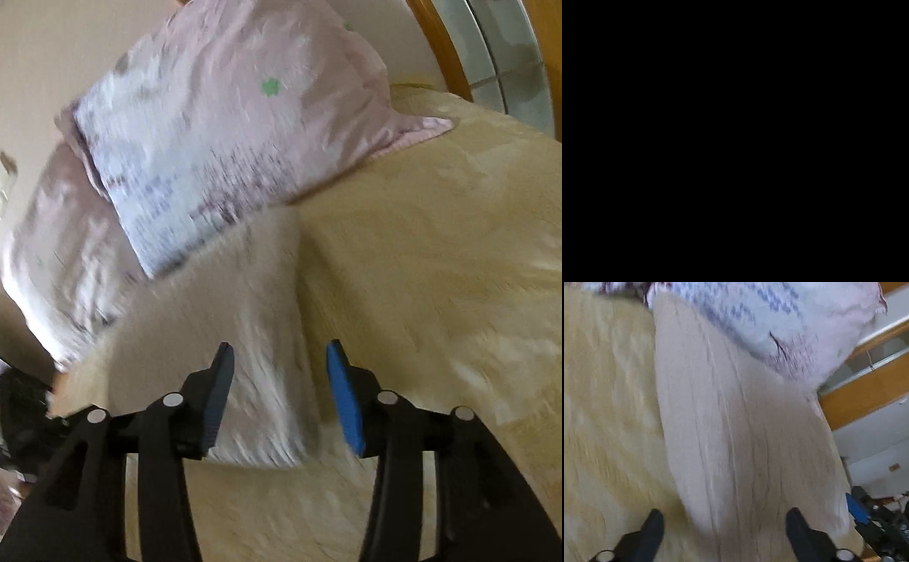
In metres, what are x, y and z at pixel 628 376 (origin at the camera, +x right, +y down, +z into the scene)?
(-0.082, -0.038, 0.155)

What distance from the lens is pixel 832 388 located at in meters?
1.705

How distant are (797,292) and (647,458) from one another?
0.272 meters

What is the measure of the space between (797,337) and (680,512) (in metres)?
0.285

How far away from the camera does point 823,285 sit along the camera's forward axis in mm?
264

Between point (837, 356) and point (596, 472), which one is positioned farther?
point (837, 356)

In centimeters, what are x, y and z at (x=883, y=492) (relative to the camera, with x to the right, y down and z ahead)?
(311.5, 132.8, 371.0)

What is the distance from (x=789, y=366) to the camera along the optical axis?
13.65 inches

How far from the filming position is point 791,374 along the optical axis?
0.365 metres

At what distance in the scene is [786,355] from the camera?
0.324 metres

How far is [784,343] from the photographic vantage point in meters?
0.306

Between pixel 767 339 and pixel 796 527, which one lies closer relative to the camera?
pixel 796 527

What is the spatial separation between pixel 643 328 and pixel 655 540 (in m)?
0.195

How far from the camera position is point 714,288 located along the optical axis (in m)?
0.215

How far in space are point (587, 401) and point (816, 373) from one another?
0.369m

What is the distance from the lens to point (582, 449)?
0.342ft

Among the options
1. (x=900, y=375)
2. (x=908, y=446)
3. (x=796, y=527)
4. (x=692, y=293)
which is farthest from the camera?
(x=908, y=446)

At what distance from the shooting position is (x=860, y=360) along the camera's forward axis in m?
1.468

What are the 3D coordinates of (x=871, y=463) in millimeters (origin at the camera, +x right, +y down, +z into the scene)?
(2867, 757, 3980)

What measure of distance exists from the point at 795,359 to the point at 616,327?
0.262 m

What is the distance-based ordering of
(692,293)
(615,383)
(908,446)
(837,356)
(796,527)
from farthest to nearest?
(908,446)
(837,356)
(692,293)
(615,383)
(796,527)
